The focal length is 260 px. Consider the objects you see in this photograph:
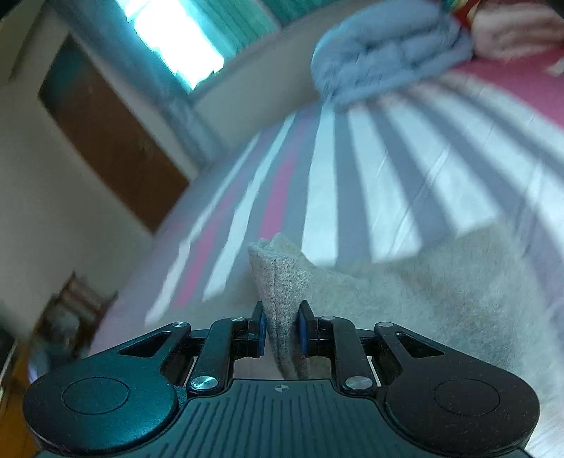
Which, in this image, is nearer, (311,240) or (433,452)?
(433,452)

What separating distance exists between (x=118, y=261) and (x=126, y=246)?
0.519 ft

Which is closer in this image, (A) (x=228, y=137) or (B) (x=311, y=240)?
(B) (x=311, y=240)

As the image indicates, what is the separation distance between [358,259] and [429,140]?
271 millimetres

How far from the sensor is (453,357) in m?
0.06

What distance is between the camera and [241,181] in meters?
0.82

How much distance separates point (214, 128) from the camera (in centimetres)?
167.9

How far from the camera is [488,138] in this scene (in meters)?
0.30

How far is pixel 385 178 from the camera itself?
39.1cm

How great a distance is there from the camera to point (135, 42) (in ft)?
4.12

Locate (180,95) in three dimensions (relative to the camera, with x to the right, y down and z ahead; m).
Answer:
(-0.718, -1.042, 1.533)

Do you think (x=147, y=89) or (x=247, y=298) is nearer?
(x=247, y=298)

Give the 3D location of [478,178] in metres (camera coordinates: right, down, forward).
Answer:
(0.250, -0.087, 0.268)

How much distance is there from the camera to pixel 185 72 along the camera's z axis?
157.1cm

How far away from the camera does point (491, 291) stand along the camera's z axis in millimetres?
174

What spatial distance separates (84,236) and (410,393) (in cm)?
244.4

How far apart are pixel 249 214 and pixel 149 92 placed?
1.58 m

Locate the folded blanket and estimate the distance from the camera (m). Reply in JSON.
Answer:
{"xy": [388, 53], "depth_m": 0.610}
